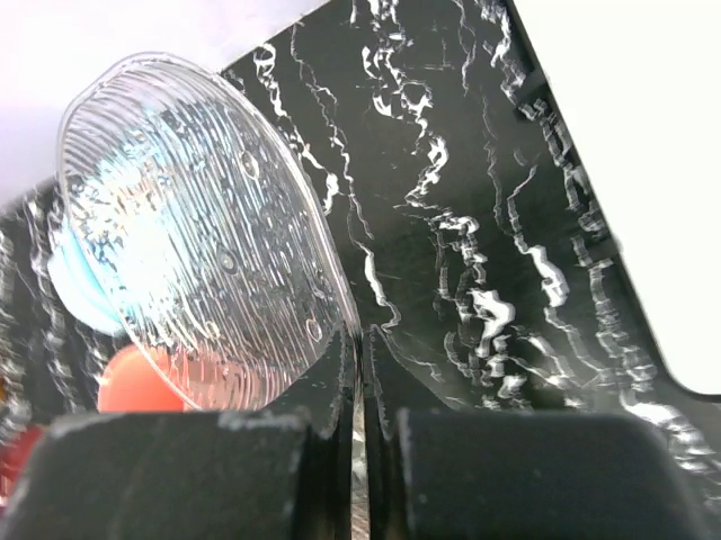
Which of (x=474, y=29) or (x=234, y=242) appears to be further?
(x=474, y=29)

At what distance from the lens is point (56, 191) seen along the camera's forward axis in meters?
0.566

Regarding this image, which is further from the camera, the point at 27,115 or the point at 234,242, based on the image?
the point at 27,115

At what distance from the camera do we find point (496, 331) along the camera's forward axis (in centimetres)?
37.6

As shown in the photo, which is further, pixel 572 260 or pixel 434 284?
pixel 434 284

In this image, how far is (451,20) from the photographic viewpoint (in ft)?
1.344

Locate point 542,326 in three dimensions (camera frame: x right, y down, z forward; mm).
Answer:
(147, 43, 364)

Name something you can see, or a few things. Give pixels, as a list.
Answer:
- clear glass dish (203, 236)

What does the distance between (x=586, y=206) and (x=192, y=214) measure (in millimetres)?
310

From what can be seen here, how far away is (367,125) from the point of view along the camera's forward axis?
1.407 feet

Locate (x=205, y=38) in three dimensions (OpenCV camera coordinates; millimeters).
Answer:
(-165, -244, 451)

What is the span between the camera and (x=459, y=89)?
40.2 cm

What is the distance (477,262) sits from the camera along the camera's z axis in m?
0.385

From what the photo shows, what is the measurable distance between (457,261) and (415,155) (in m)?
0.107

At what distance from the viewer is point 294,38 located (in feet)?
1.525

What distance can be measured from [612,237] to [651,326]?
0.069 meters

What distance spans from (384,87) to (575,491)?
44.3 centimetres

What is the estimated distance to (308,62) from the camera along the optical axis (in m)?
0.457
